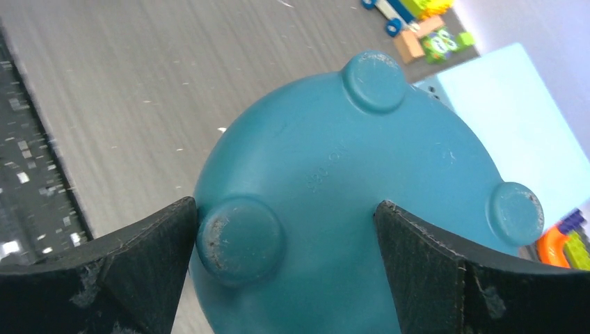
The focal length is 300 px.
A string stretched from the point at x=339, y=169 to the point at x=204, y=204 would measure 6.7cm.
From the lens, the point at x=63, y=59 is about 38.0cm away.
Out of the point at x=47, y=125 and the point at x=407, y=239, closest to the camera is the point at x=407, y=239.
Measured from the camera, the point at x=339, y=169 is 14.9cm away.
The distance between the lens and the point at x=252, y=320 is 13.4cm.
